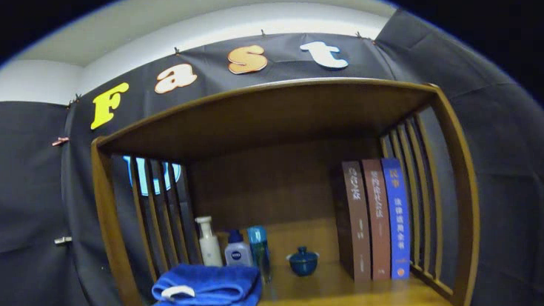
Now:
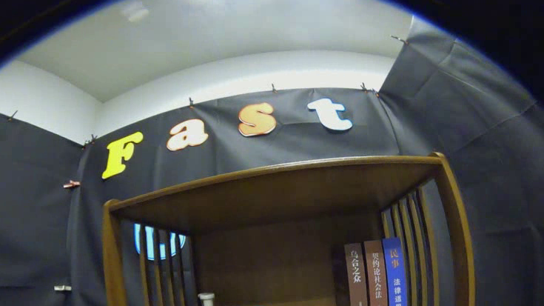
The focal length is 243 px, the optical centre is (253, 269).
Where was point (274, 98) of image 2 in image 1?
[264, 41]
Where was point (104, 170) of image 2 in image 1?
[92, 122]
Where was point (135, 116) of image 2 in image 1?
[118, 71]
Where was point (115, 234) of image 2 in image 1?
[105, 170]
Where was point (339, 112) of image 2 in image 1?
[333, 53]
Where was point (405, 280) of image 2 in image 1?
[406, 202]
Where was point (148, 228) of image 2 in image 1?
[139, 160]
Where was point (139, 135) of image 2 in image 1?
[125, 85]
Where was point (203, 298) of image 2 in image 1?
[200, 221]
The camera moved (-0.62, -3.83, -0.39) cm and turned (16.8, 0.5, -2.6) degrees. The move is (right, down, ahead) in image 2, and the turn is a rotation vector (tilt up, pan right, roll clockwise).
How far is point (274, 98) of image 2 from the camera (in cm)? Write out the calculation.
Same point in image 1: (264, 41)
Lens distortion: too large to triangulate
Estimated depth: about 102.4 cm
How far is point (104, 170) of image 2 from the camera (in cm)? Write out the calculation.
Same point in image 1: (92, 122)
Lens distortion: too large to triangulate
Estimated depth: about 115.3 cm
